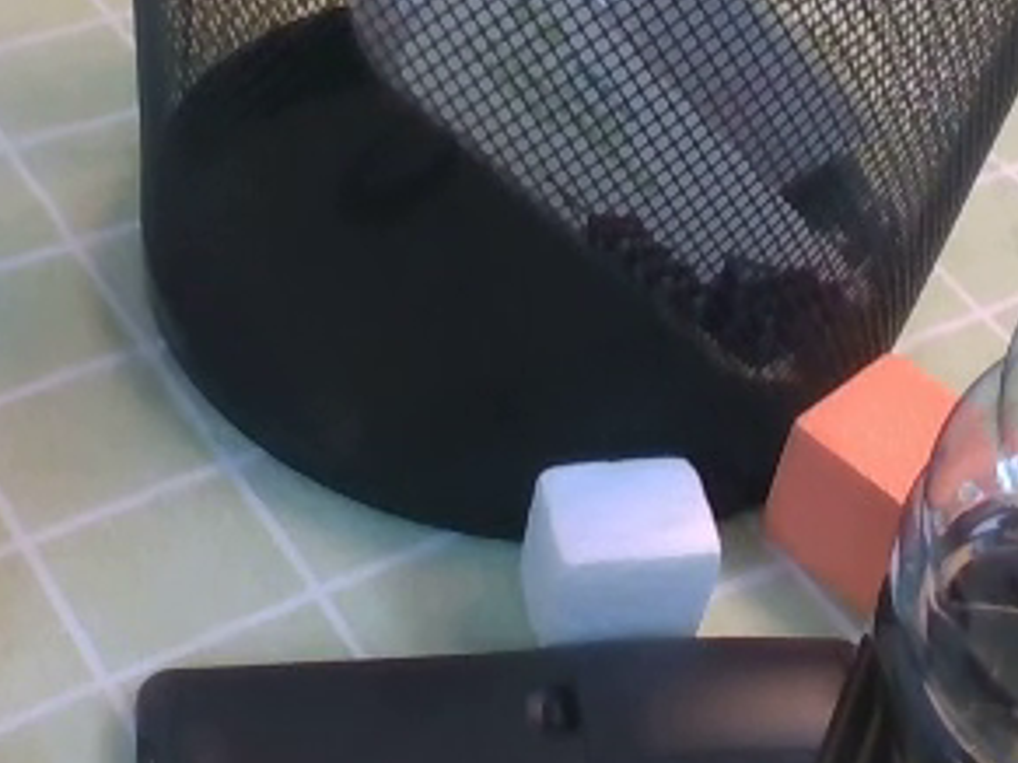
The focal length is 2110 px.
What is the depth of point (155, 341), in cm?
48.0
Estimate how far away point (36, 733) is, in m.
0.399
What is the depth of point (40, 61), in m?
0.555
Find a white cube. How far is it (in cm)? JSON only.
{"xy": [624, 547], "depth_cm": 40.6}
